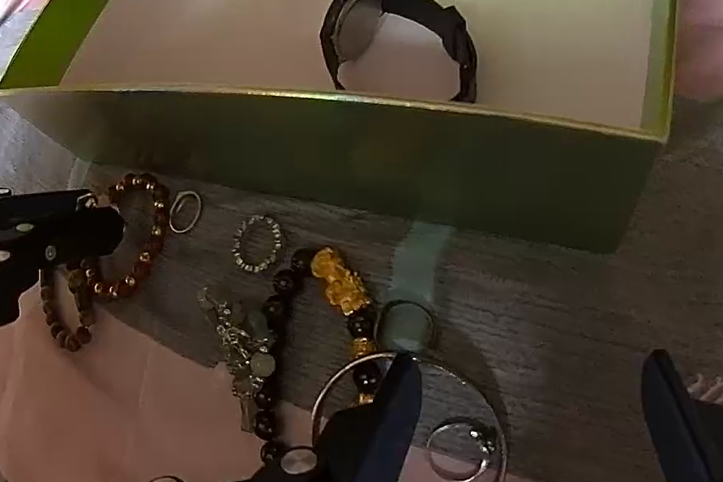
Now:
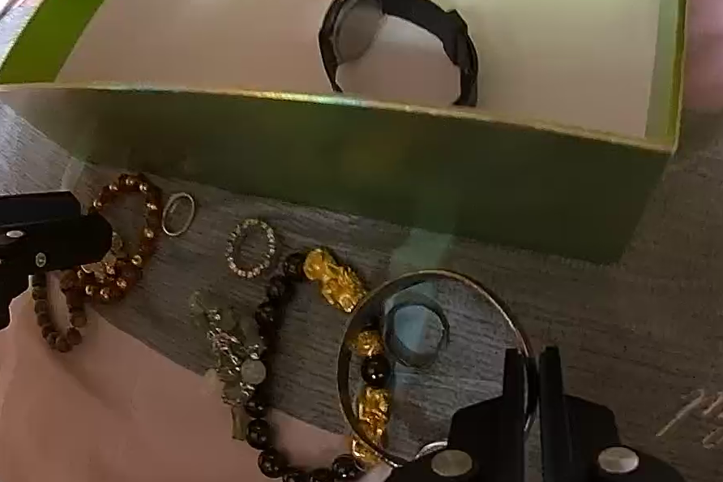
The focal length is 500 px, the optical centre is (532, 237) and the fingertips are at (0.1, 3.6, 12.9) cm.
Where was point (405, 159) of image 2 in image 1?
[407, 154]
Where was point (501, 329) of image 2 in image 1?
[502, 318]
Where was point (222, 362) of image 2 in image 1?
[232, 355]
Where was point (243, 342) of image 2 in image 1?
[252, 336]
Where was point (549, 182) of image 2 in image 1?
[543, 169]
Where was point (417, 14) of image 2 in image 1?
[416, 11]
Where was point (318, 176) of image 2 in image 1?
[322, 172]
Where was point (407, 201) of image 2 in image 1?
[409, 195]
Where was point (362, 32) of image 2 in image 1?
[363, 30]
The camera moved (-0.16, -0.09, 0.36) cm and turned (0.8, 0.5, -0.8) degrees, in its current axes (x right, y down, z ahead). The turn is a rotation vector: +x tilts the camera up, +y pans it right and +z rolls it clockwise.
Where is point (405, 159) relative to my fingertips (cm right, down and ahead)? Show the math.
Match in image 1: (407, 154)
Lens distortion: small
Corrected for the turn = (407, 154) rotated by (-0.8, -0.5, 0.8) degrees = (404, 159)
Disparity in x = 404 - 405 = -1 px, too small to triangulate
Depth by eye: about 11.2 cm
Right of the camera = (x - centre x) * depth / focal length = (405 - 532) * 11.2 / 500 = -2.8 cm
Down from the camera = (y - centre y) * depth / focal length = (159 - 237) * 11.2 / 500 = -1.7 cm
From the fingertips = (right, down, depth) - fingertips = (-2.8, -1.7, 11.2) - (0.1, 3.6, 12.9) = (-2.9, -5.3, -1.7) cm
Between the fingers? no
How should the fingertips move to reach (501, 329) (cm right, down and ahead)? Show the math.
Match in image 1: (502, 318)
Lens distortion: small
Corrected for the turn = (502, 318) rotated by (-0.8, -0.5, 0.8) degrees = (496, 325)
Disparity in x = 496 - 501 = -5 px, too small to triangulate
Depth by eye: about 14.8 cm
Right of the camera = (x - centre x) * depth / focal length = (501 - 532) * 14.8 / 500 = -0.9 cm
Down from the camera = (y - centre y) * depth / focal length = (329 - 237) * 14.8 / 500 = 2.7 cm
From the fingertips = (right, down, depth) - fingertips = (-0.9, 2.7, 14.8) - (0.1, 3.6, 12.9) = (-1.0, -0.9, 1.9) cm
Between the fingers? no
